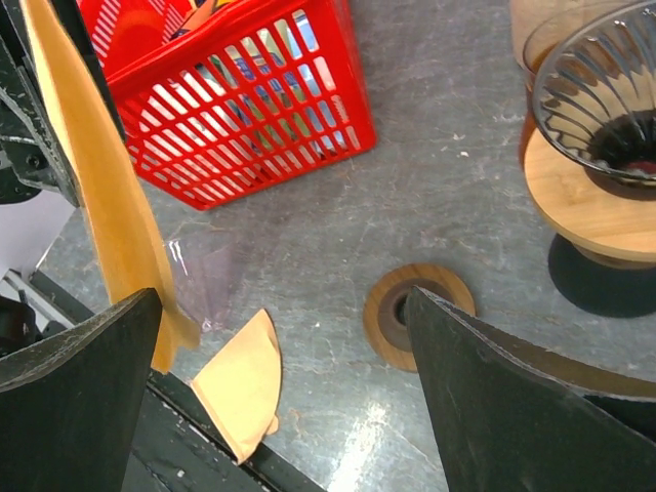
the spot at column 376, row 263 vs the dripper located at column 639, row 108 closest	dripper located at column 639, row 108
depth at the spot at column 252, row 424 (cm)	42.6
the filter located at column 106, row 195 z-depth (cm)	12.7
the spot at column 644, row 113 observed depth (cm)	26.6
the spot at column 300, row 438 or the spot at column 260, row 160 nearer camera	spot at column 300, row 438
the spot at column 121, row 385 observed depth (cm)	10.9
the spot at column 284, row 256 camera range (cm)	50.5
